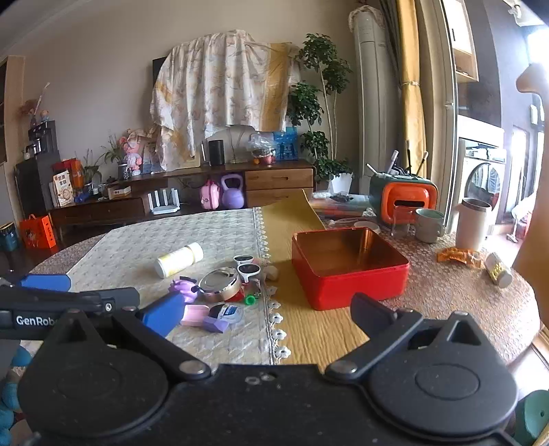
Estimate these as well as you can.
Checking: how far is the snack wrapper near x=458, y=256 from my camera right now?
around 48.3 centimetres
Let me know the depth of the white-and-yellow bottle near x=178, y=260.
around 50.8 centimetres
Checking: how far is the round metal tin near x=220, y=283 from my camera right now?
around 42.5 centimetres
